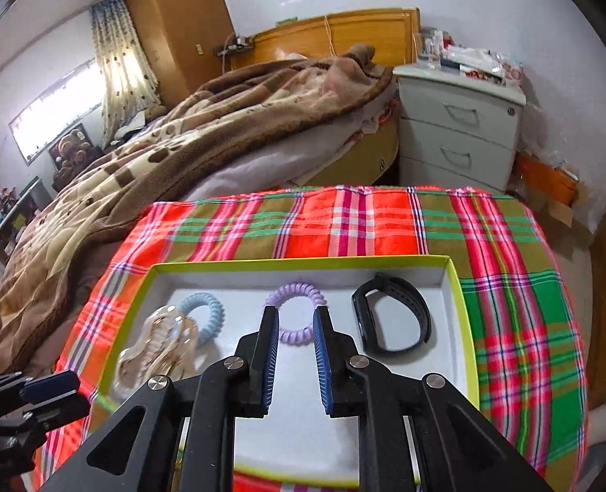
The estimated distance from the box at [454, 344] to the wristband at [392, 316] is 5 cm.
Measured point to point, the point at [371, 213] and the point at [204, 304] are 19 cm apart.
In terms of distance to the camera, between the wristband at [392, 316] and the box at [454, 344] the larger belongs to the wristband.
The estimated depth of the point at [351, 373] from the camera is 7 cm.
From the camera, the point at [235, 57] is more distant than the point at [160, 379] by 139 cm.
